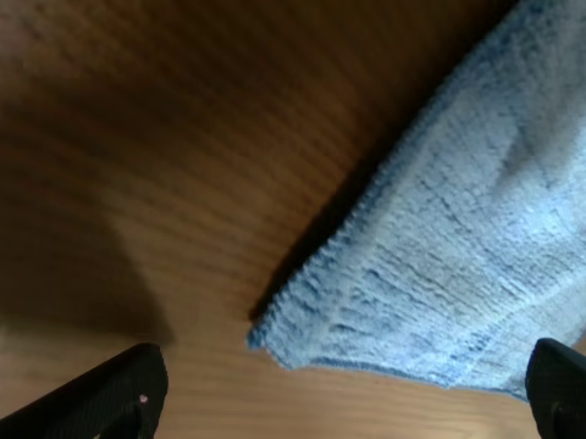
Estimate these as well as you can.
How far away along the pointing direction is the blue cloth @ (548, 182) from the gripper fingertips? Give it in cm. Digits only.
6.2
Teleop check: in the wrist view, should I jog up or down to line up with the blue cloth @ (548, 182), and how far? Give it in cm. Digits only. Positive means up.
2.3
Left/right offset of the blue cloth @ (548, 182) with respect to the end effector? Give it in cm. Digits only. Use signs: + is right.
7.5
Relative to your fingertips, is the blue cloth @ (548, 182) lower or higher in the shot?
higher
